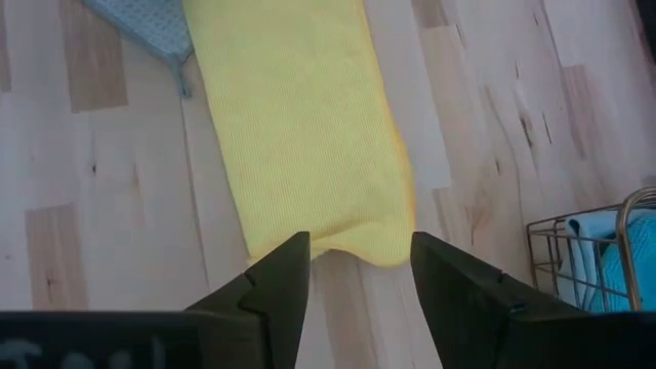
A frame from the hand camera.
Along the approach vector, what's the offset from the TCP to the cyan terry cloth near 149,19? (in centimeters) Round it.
22 cm from the fingertips.

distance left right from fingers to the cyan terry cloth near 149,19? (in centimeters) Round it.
Just about 17 cm left.

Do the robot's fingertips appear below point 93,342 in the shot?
No.

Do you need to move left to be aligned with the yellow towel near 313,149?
yes

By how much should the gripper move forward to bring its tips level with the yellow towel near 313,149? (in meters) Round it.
Looks like 0.17 m.

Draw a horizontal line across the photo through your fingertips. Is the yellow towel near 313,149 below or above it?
The yellow towel near 313,149 appears above the fingertips in the photo.

